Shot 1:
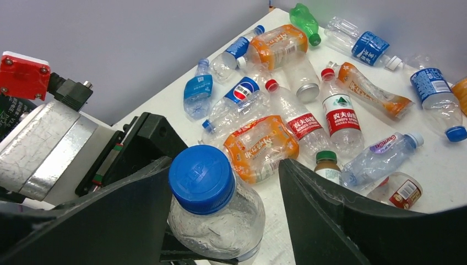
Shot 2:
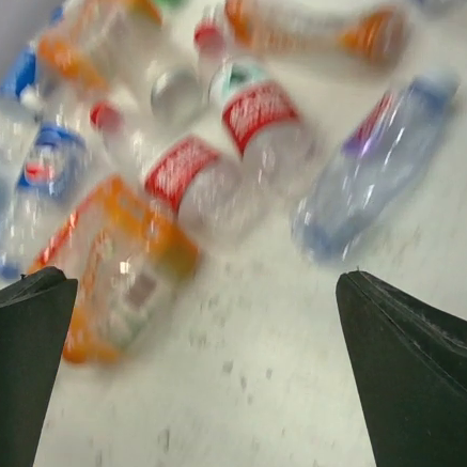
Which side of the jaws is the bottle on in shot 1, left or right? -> right
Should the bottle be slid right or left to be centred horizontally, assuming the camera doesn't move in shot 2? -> left
